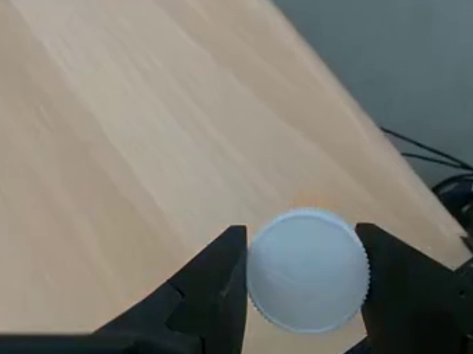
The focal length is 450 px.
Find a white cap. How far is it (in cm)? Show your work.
Location: (306, 257)
Opposite edges: (307, 208), (307, 332)
Apparent span = 332 − 208 = 124 px
Actual span ≈ 2.5 cm
Distance from the camera = focal length × actual span ÷ apparent span = 450 × 2.5 ÷ 124 = 9.1 cm
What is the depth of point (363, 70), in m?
1.150
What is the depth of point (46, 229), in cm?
19.0
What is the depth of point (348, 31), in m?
1.158
